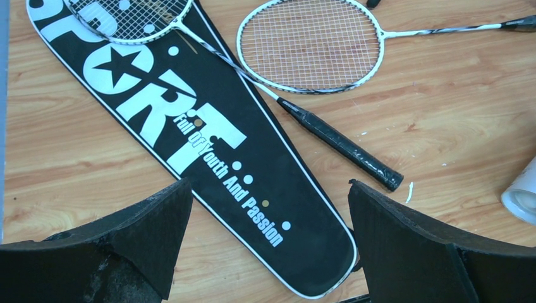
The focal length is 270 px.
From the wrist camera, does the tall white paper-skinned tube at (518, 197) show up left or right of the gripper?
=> From what I can see, right.
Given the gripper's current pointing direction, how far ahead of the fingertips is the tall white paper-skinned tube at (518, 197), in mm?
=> 104 mm ahead.
